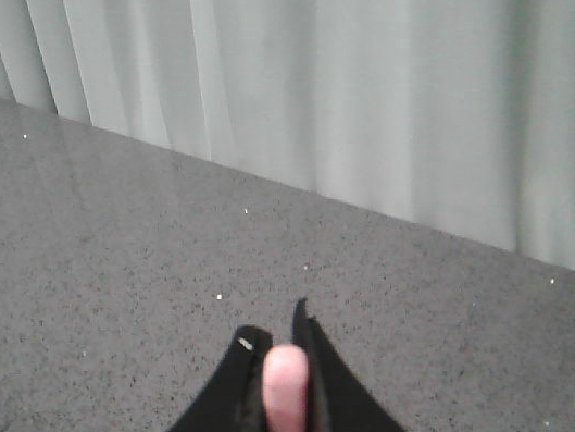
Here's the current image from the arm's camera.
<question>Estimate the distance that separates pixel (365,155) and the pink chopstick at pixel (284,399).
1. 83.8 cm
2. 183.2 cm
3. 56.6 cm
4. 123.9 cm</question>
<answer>3.</answer>
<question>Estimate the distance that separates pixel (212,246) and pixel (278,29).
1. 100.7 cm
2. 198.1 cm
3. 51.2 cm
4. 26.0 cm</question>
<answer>4.</answer>
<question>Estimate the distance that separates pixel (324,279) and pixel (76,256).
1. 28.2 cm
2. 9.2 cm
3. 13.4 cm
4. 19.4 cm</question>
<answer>1.</answer>
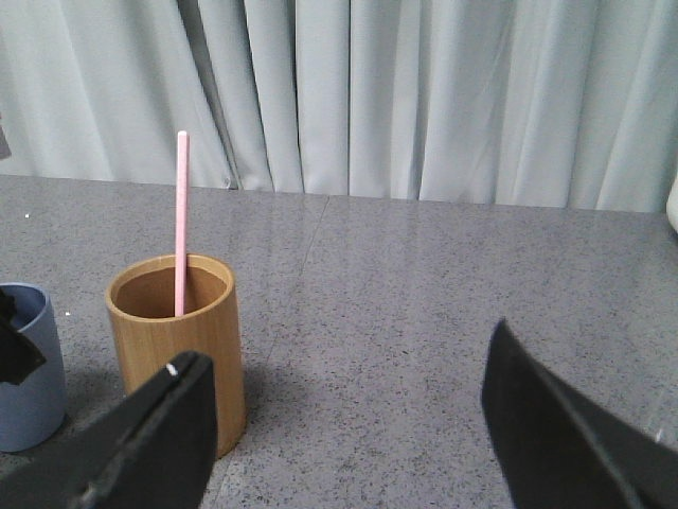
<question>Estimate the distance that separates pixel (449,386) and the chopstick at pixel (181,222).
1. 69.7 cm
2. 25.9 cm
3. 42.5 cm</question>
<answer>2.</answer>
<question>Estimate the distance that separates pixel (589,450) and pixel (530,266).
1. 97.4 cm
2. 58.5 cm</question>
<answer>2.</answer>
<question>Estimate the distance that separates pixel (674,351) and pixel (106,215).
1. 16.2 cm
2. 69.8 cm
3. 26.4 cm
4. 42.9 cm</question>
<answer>2.</answer>
